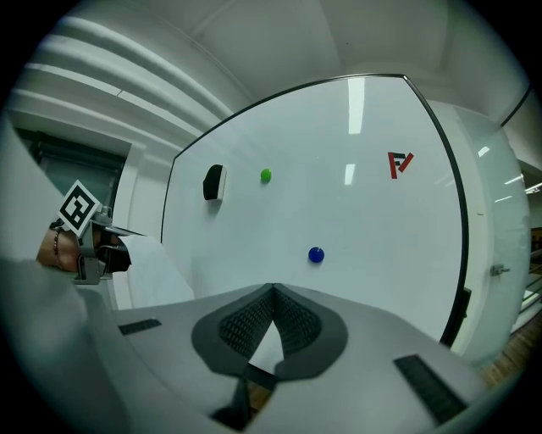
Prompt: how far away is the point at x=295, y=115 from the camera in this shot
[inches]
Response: Approximately 11.6 inches

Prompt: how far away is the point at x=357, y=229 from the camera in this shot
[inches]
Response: Approximately 8.1 inches

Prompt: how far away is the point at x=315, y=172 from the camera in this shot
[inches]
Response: Approximately 10.1 inches

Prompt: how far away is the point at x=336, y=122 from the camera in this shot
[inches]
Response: Approximately 9.5 inches

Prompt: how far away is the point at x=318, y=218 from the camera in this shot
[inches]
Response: Approximately 9.5 inches

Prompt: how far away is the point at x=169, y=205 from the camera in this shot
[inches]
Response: Approximately 24.0 inches

